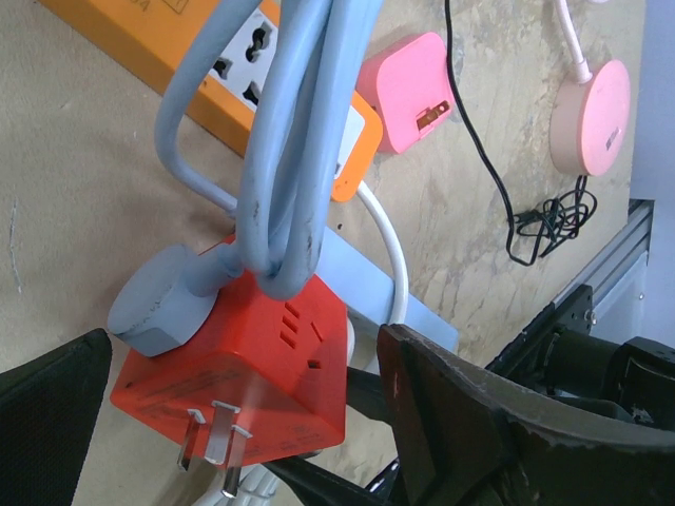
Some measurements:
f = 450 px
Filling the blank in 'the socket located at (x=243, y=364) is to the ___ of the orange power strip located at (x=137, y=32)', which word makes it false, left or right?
left
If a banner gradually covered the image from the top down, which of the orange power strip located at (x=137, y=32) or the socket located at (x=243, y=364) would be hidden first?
the orange power strip
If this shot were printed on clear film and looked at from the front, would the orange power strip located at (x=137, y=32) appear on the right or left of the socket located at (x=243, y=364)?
left
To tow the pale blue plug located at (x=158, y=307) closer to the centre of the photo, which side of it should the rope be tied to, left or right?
right
